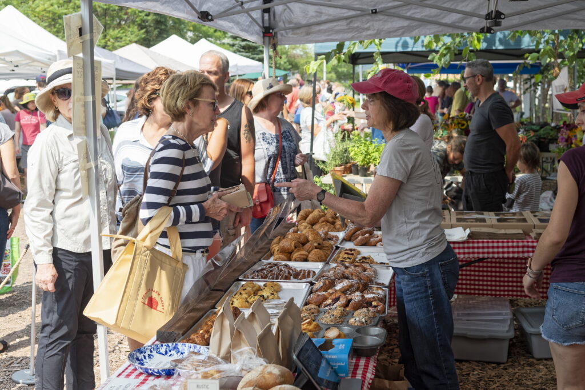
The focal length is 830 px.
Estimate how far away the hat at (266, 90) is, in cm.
530.0
